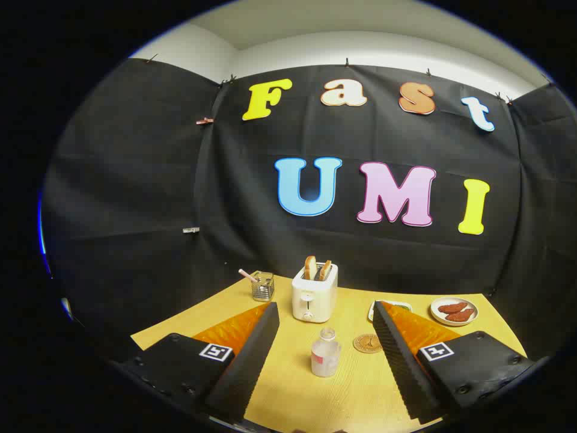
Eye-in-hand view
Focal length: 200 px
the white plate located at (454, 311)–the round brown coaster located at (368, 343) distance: 36.1 cm
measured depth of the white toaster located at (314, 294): 50.0 cm
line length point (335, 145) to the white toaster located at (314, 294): 70.9 cm
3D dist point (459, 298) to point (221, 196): 123.9 cm
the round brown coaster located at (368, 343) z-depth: 39.1 cm
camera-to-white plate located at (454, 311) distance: 42.0 cm
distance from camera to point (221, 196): 101.7 cm
